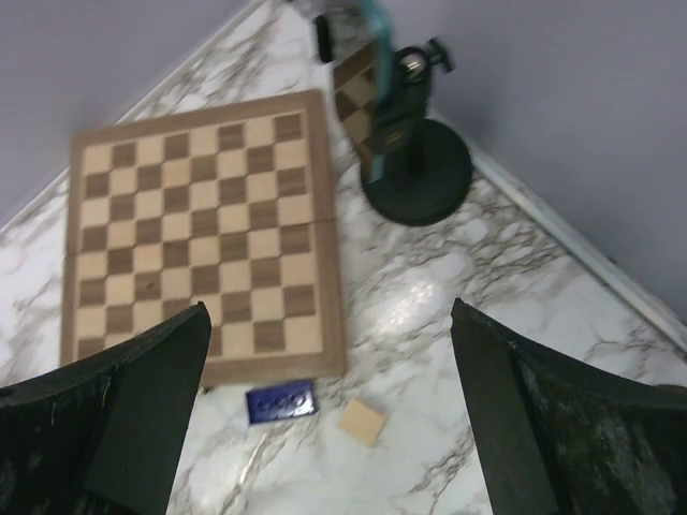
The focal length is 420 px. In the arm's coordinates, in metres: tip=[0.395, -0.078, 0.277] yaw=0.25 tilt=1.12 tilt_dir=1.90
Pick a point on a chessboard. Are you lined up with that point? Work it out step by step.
Chessboard: at (204, 206)
Going straight down, the gripper lands at: (385, 344)
Gap right in the picture ~ -0.175 m
Gap up in the picture ~ 0.140 m
Picture right, in the arm's axes = (cos(yaw), sin(yaw)) = (cos(0.25), sin(0.25)) = (0.969, 0.247)
Picture up, in the arm's axes = (-sin(yaw), cos(yaw)) = (-0.247, 0.969)
Move = gap right * picture right + gap up * picture up = -0.175 * (0.969, 0.247) + 0.140 * (-0.247, 0.969) = (-0.204, 0.092) m
New position = tip + move = (0.395, -0.078) + (-0.204, 0.092) = (0.191, 0.014) m
Distance to move = sqrt((-0.204)**2 + 0.092**2) = 0.224 m
Lined up (within 0.02 m)? 0.224 >= 0.02, so no
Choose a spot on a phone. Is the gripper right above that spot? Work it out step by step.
Phone: at (359, 26)
Going straight down, the gripper lands at: (385, 344)
Gap right in the picture ~ 0.010 m, after correcting for the viewing angle (in raw pixels, the point is left of the landing spot)
Gap up in the picture ~ 0.147 m
Picture right, in the arm's axes = (cos(yaw), sin(yaw)) = (cos(0.25), sin(0.25)) = (0.969, 0.247)
Picture up, in the arm's axes = (-sin(yaw), cos(yaw)) = (-0.247, 0.969)
Move = gap right * picture right + gap up * picture up = 0.010 * (0.969, 0.247) + 0.147 * (-0.247, 0.969) = (-0.027, 0.145) m
New position = tip + move = (0.395, -0.078) + (-0.027, 0.145) = (0.368, 0.067) m
Distance to move = sqrt((-0.027)**2 + 0.145**2) = 0.147 m
Lined up (within 0.02 m)? 0.147 >= 0.02, so no
